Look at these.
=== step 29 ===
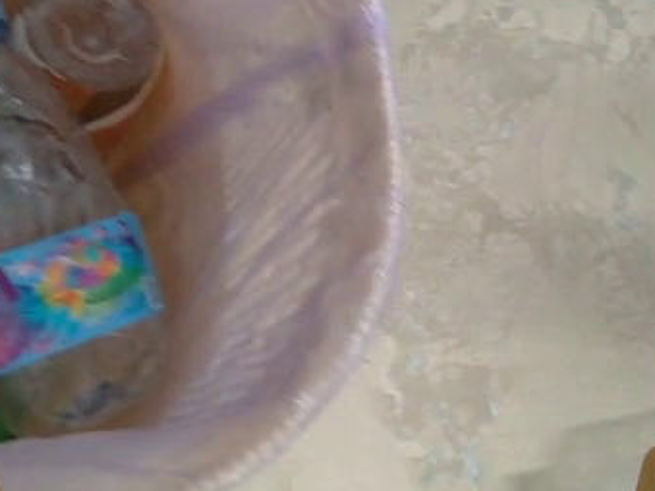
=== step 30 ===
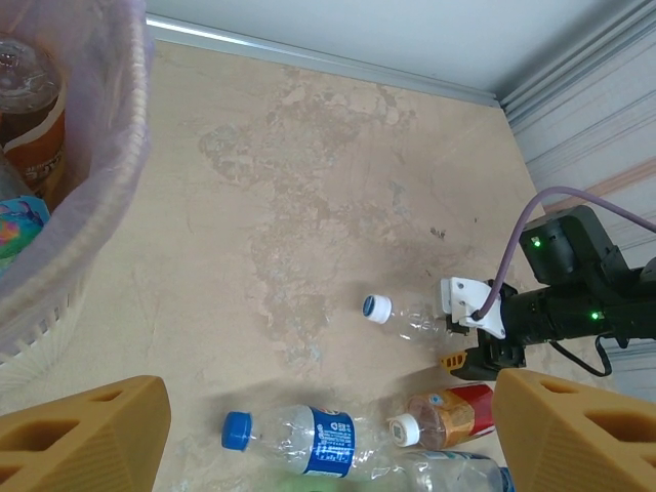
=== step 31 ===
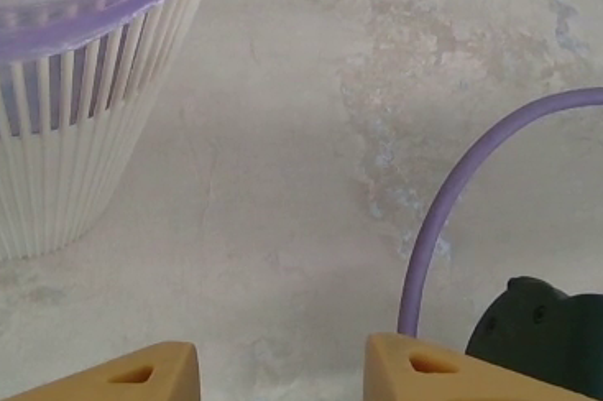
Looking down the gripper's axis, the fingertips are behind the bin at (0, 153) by 0.113 meters.
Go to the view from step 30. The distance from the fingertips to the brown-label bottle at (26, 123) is 0.238 meters.
